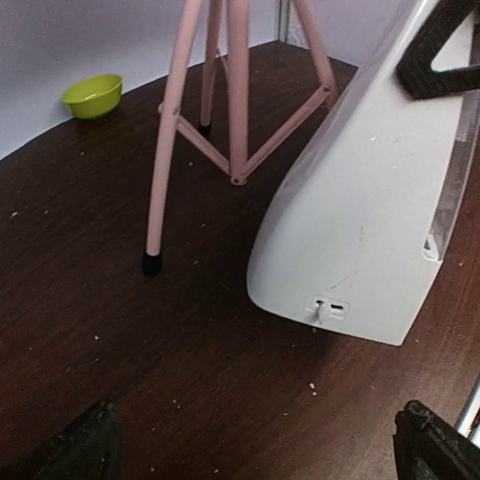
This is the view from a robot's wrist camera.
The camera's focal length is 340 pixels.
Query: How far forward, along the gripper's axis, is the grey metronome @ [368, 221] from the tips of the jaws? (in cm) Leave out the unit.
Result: 9.1
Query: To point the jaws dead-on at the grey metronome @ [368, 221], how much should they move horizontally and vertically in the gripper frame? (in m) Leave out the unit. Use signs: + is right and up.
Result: [0.054, 0.033]
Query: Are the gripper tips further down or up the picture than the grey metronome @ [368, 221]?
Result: down
